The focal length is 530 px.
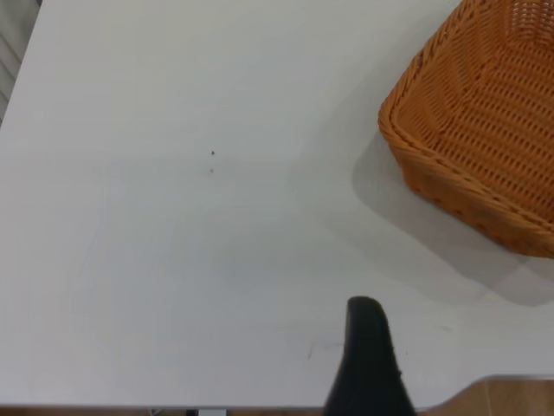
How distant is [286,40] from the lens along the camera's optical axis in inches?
22.75

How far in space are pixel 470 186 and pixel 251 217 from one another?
0.192 m

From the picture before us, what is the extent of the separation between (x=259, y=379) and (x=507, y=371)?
0.633 ft

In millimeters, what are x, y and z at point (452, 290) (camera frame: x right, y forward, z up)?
(141, 446, -64)

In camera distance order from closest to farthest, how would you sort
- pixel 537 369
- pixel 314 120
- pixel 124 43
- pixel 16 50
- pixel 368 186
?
pixel 537 369 < pixel 368 186 < pixel 314 120 < pixel 124 43 < pixel 16 50

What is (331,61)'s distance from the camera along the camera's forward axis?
1.849ft

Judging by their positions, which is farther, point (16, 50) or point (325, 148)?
point (16, 50)

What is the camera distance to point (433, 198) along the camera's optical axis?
1.531 feet

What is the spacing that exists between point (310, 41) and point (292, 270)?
26.6 cm

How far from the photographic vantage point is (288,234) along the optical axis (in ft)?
1.548

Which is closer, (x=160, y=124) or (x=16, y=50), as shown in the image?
(x=160, y=124)

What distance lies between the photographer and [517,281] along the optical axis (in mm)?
449

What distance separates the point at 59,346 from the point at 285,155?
25.7 centimetres

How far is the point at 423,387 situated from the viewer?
1.346ft

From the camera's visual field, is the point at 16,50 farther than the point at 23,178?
Yes

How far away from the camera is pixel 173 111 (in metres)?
0.536

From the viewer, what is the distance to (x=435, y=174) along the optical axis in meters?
0.394

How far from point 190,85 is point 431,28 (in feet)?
0.882

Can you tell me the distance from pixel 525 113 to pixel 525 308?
0.200 metres

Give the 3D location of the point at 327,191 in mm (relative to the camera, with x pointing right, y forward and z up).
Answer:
(41, 491, 21)

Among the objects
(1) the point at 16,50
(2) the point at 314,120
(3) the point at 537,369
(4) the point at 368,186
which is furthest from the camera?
(1) the point at 16,50

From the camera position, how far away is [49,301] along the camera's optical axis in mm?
450

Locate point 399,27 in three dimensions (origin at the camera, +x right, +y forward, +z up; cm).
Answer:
(12.7, 58.5, 20.5)
